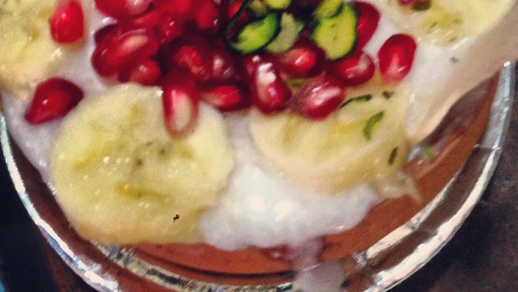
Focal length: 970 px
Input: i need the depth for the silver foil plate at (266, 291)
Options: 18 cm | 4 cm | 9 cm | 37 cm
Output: 18 cm
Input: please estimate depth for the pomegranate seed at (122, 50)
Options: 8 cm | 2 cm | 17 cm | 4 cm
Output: 17 cm
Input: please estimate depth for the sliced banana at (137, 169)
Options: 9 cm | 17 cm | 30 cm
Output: 17 cm
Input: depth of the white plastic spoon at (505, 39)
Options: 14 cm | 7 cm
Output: 14 cm
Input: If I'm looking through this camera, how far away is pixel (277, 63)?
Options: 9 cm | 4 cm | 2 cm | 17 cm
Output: 17 cm
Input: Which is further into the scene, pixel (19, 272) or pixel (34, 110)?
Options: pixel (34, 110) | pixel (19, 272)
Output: pixel (19, 272)
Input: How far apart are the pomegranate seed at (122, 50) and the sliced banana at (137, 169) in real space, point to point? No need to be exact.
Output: 2 cm
